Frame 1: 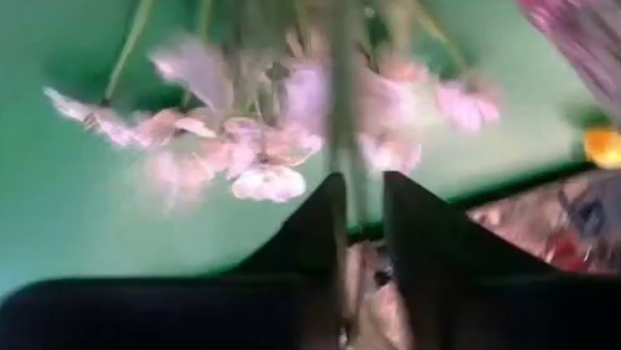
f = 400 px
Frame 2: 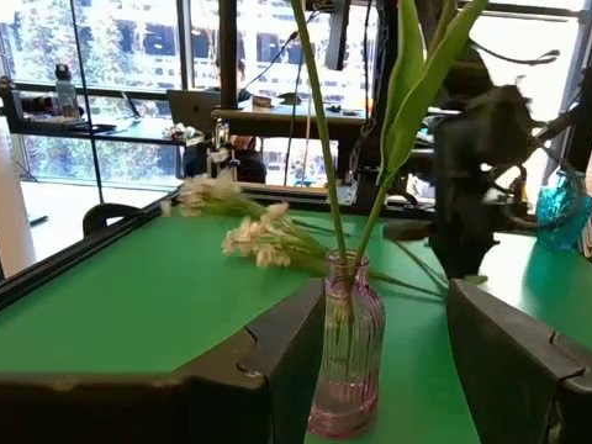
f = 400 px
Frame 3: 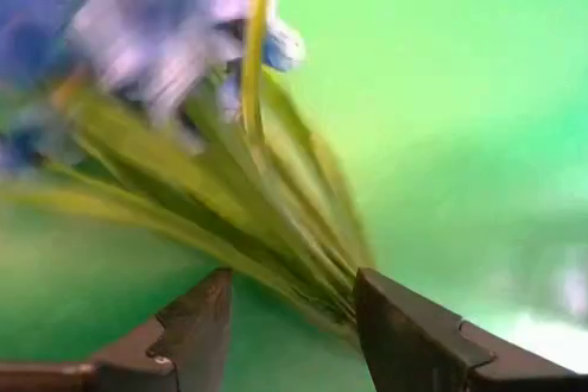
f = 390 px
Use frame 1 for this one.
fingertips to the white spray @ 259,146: 2.5 in
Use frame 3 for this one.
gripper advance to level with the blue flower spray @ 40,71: 0.4 in
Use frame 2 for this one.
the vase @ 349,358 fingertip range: 6.1 in
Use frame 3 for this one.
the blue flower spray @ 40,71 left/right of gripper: Left
